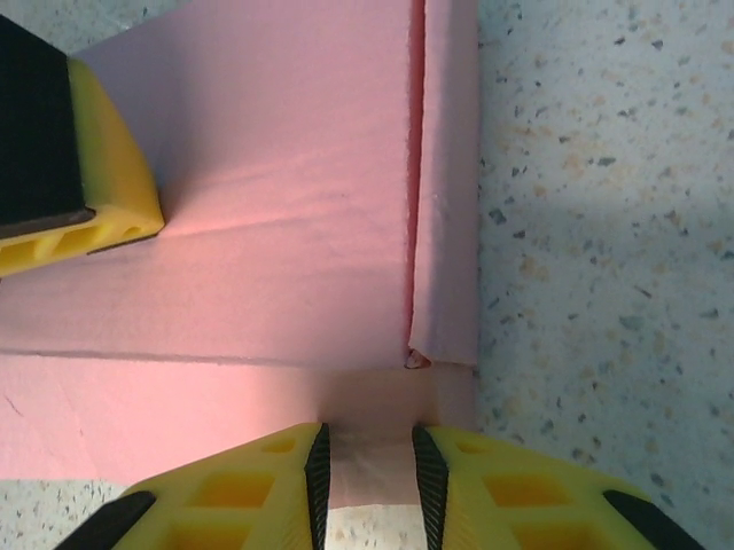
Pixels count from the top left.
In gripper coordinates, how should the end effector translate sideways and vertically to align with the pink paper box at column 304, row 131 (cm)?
Left: 1.6 centimetres, then up: 5.7 centimetres.
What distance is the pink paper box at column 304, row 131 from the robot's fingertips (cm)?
7.1 centimetres.
